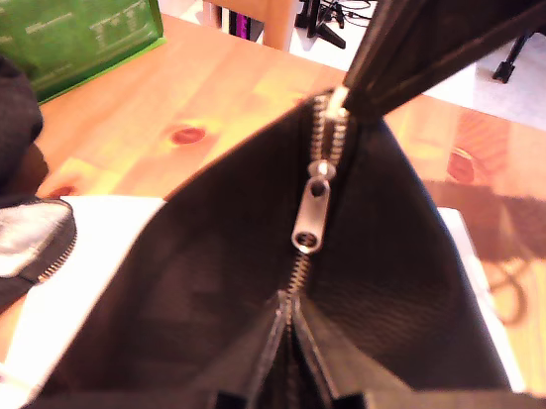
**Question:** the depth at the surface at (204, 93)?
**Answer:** Around 0.420 m.

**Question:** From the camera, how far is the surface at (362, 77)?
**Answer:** Around 0.126 m.

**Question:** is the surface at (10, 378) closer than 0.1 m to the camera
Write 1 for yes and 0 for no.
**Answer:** 0

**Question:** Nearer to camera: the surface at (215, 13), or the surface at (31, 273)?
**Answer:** The surface at (31, 273).

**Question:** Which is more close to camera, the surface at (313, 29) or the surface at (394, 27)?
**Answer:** The surface at (394, 27).

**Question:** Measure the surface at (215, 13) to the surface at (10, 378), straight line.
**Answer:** Around 0.915 m.

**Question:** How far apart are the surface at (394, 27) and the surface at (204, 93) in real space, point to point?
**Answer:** Around 0.317 m.

